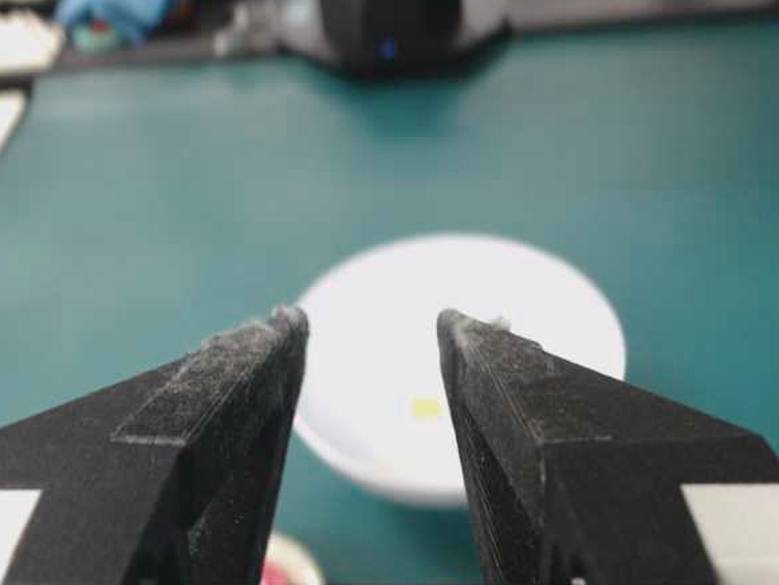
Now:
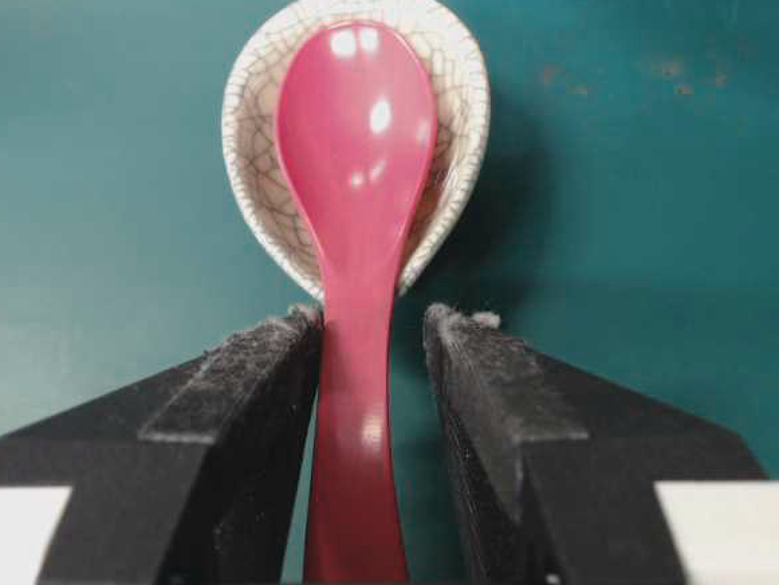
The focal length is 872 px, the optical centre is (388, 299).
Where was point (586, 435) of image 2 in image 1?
on the gripper
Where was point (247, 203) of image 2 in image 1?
out of view
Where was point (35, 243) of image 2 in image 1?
out of view
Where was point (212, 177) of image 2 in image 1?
out of view
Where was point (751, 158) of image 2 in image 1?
out of view
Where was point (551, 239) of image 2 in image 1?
out of view
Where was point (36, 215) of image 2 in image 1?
out of view
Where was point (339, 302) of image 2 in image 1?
out of view
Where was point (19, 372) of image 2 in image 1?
out of view
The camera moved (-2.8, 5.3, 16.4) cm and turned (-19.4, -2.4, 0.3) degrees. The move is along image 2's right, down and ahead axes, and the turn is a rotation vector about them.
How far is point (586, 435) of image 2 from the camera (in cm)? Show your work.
In image 1: it moves with the camera, so can't triangulate
Depth ~ 9.0 cm
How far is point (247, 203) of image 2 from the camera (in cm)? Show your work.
In image 1: out of view, so can't triangulate
Depth ~ 19.2 cm
